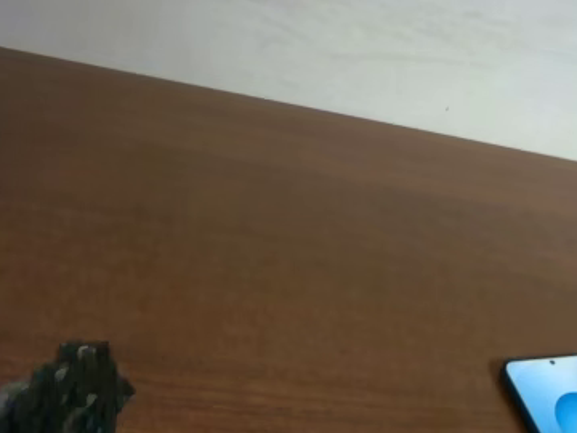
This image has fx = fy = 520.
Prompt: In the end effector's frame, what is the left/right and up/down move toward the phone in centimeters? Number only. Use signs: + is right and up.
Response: (11.6, -18.1)

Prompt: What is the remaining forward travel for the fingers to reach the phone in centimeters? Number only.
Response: 16.0

